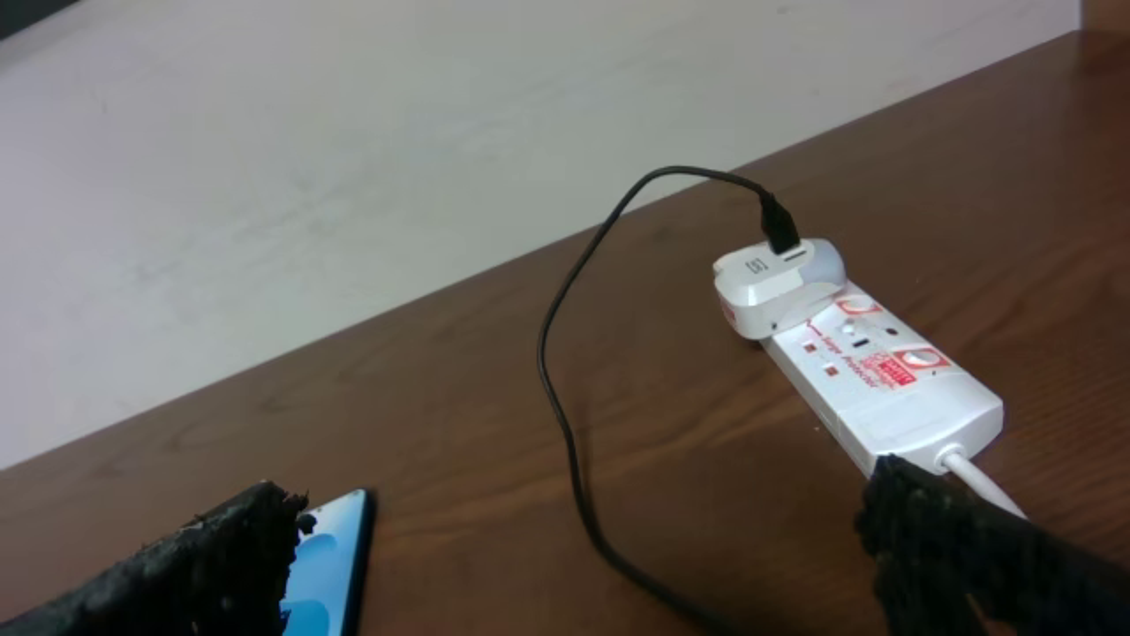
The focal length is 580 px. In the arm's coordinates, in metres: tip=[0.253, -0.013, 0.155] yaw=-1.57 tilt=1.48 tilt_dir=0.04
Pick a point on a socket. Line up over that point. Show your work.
Socket: at (883, 382)
Going straight down, the gripper lands: below the image
Offset right in the image ≈ 0.111 m
Offset up in the image ≈ 0.153 m
Image right, in the arm's axes = (cos(yaw), sin(yaw)) = (cos(-1.57), sin(-1.57)) = (0.001, -1.000)
Image up, in the arm's axes = (-sin(yaw), cos(yaw)) = (1.000, 0.001)
Move = offset right × image right + offset up × image up = 0.111 × (0.001, -1.000) + 0.153 × (1.000, 0.001) = (0.153, -0.111) m
Goal = tip + move = (0.253, -0.013) + (0.153, -0.111) = (0.406, -0.124) m
Length of the move = √(0.153² + (-0.111)²) = 0.189 m
Lined up already (within 0.02 m)? 0.189 ≥ 0.02, so no
